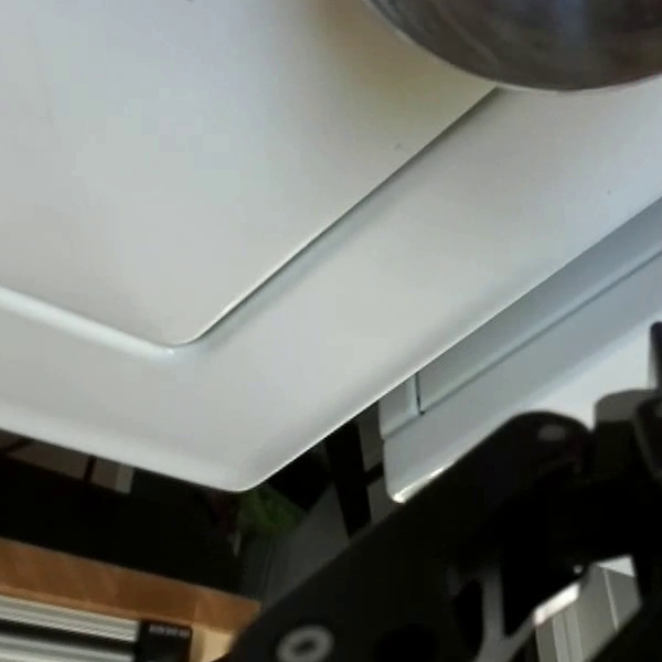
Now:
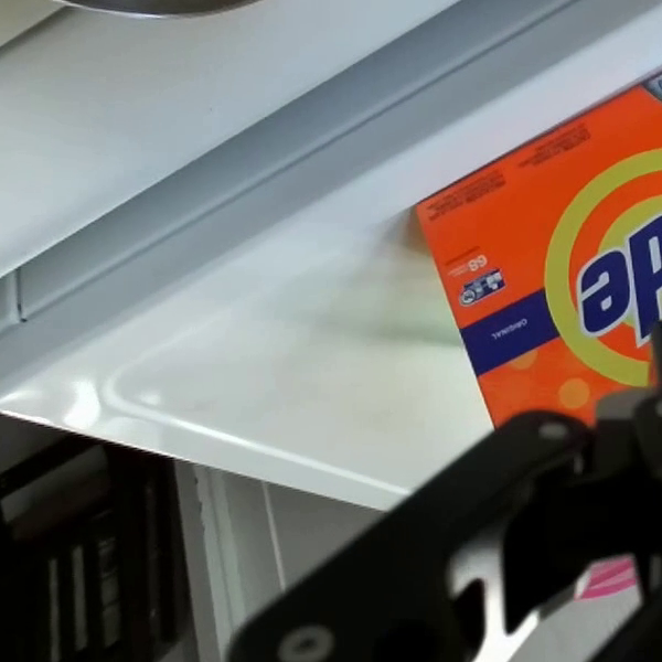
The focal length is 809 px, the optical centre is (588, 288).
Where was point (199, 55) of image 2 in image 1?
[603, 134]
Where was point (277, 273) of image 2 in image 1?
hidden
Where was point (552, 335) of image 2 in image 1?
out of view
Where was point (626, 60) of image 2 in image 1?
out of view
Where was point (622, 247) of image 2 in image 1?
out of view
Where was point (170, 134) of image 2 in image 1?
[570, 221]
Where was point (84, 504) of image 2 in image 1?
hidden
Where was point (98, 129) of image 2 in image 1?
[504, 222]
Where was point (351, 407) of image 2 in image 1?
out of view
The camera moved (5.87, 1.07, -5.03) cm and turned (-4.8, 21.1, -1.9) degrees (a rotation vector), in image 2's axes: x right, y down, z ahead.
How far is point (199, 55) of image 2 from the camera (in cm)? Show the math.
Match in image 1: (603, 134)
Lens distortion: small
Without the rotation = (603, 134) rotated by (4.8, -21.1, 1.9) degrees = (297, 45)
Disparity in x = 297 - 199 = 98 px
Pixels from centre = 297 - 588 = -291 px
Depth = (focal length * move right - pixels from centre * move ahead) / disparity = (809 * 5.87 - (-291) * (-5.03)) / 98 = (4748.83 - 1463.73) / 98 = 3285.1 / 98 = 33.5 cm
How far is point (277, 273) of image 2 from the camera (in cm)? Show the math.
Match in image 1: hidden, so can't triangulate
Depth by eye ~ 47.3 cm
